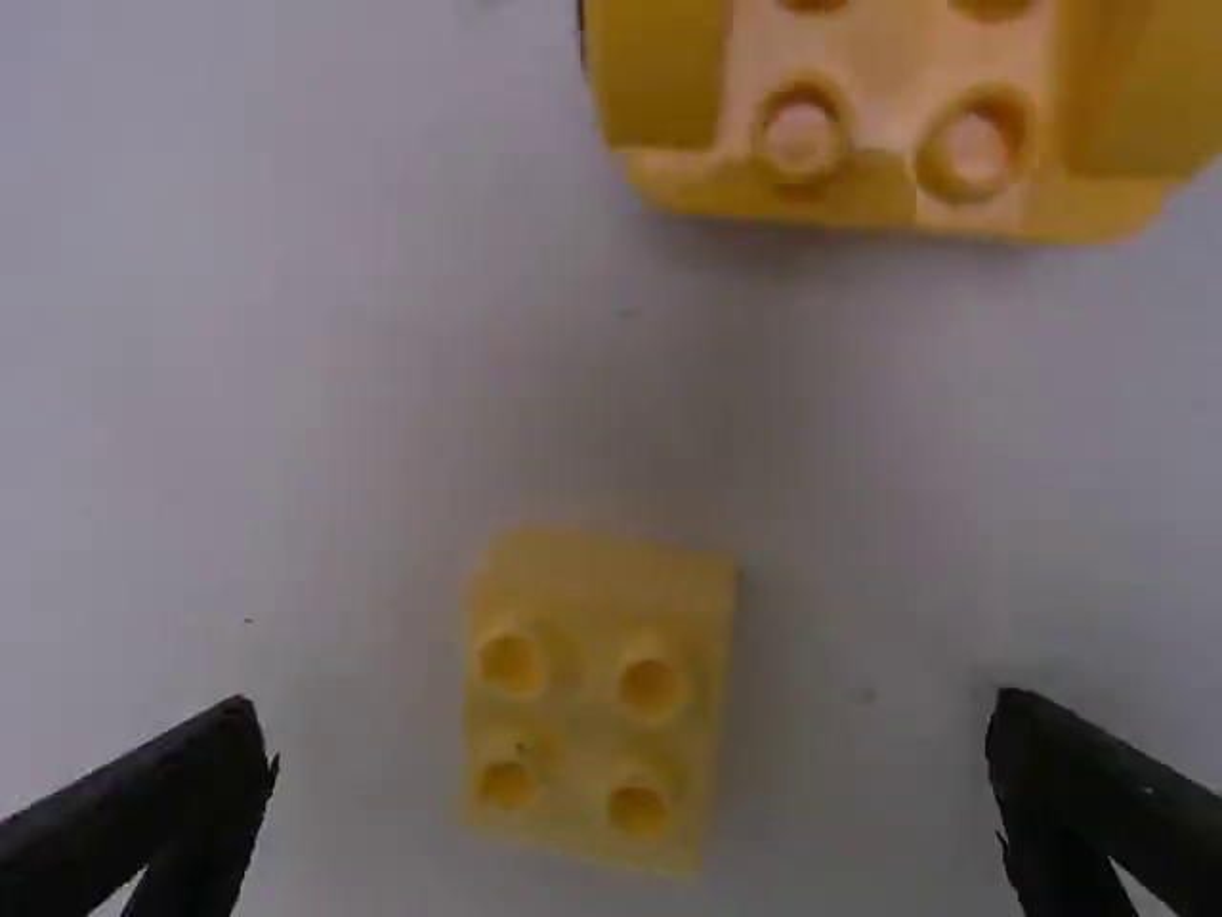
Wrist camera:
- Which would a vertical shutter slit moving right-to-left across the frame expose last, the loose yellow block at (x=602, y=738) or the taxi?
= the loose yellow block
- Sweeping the gripper from the image's right edge toward its left edge, which object does it meet first, the loose yellow block at (x=602, y=738) or the taxi?
= the taxi
